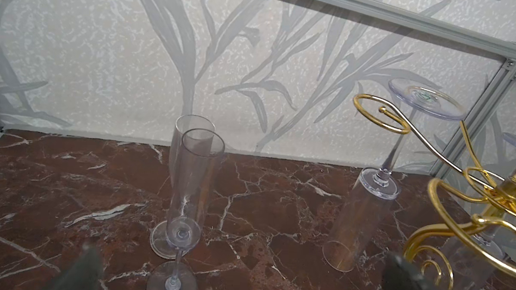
1. After going 7 inches forward, am I still short of the rack at (497,202)?
No
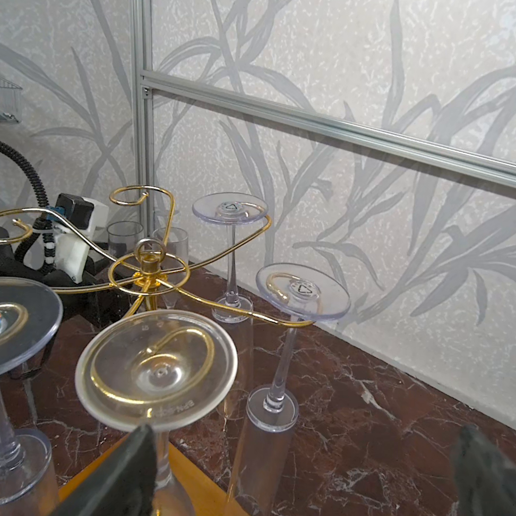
2. After going 4 inches forward, am I still short of the rack at (146,267)?
Yes
